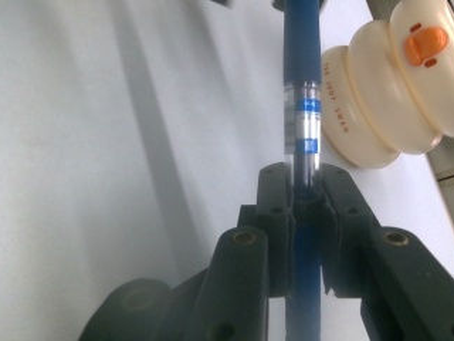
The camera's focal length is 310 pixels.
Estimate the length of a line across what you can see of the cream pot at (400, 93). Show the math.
True size ≈ 9.4 cm
Opposite edges: (369, 23), (424, 150)
Apparent size = √((424 - 369)² + (150 - 23)²) = 138 px
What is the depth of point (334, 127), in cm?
21.2
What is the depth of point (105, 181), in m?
0.10
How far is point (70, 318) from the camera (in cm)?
8.6
